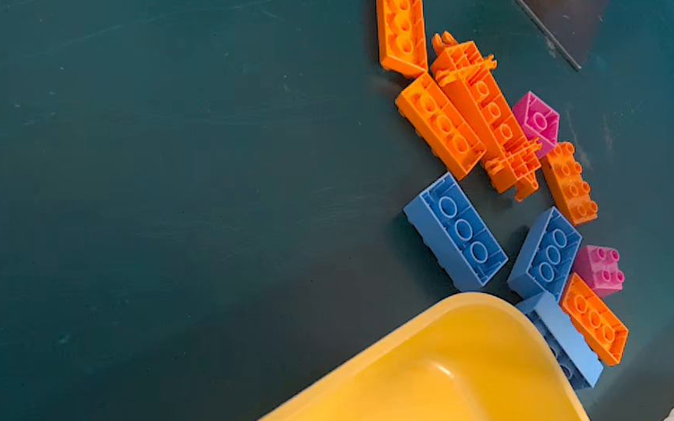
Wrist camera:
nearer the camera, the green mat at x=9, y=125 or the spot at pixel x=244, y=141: the green mat at x=9, y=125
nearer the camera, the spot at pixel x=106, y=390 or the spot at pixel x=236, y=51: the spot at pixel x=106, y=390
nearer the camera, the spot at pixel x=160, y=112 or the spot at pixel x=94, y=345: the spot at pixel x=94, y=345
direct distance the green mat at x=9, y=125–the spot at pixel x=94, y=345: 94 mm
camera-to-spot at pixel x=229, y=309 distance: 262 mm
